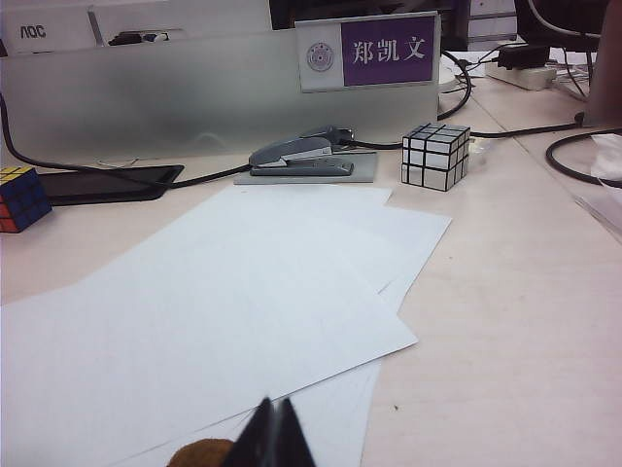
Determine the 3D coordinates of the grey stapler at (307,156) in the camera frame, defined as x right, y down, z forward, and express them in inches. (-0.5, -3.8, 22.1)
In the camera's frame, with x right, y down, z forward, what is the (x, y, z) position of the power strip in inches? (15.4, -11.1, 32.1)
